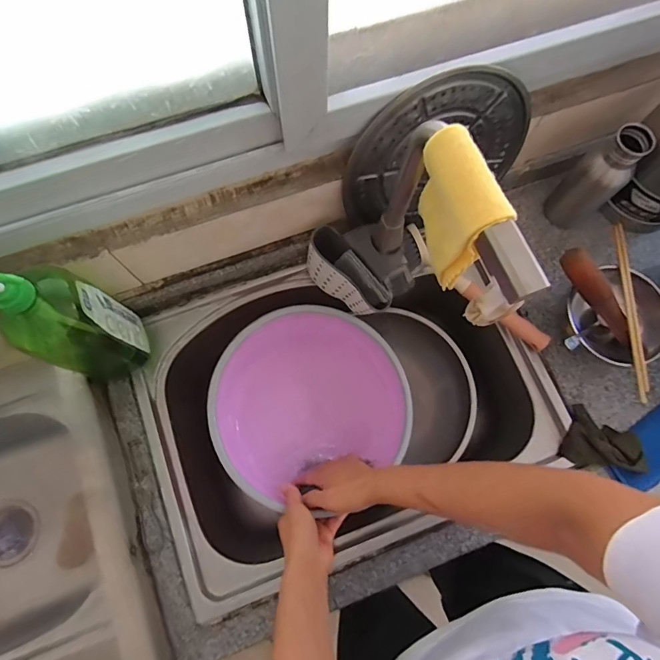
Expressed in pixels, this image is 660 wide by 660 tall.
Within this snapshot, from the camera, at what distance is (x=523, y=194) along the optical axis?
735 mm

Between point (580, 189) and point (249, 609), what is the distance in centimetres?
76.3

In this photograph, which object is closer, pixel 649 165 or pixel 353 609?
pixel 649 165

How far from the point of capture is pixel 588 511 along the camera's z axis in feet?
1.126

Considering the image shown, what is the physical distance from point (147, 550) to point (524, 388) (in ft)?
1.942

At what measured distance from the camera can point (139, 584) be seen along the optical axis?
527mm

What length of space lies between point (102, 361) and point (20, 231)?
20.6cm

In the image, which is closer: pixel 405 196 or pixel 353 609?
pixel 405 196

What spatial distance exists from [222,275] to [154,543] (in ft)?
1.260

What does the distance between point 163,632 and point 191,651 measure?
0.044m

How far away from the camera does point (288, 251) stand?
662mm

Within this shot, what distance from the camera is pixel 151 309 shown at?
642 mm

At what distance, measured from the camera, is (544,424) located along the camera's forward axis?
638mm

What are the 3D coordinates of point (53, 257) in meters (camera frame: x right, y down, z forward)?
(-0.329, -0.087, 0.512)

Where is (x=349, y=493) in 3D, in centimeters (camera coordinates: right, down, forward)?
(2.4, 20.0, 52.8)

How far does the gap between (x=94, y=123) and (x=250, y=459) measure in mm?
461

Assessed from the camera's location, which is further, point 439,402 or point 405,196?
point 439,402

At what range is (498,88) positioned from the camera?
1.714 feet

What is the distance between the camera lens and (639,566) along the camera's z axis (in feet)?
0.924

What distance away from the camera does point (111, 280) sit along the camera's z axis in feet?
1.971

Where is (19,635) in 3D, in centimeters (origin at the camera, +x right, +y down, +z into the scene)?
(-57.5, 56.6, 79.8)

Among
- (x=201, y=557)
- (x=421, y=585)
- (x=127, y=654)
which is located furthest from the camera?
(x=421, y=585)

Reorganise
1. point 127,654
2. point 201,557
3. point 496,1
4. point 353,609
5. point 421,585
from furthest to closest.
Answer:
1. point 421,585
2. point 353,609
3. point 201,557
4. point 127,654
5. point 496,1
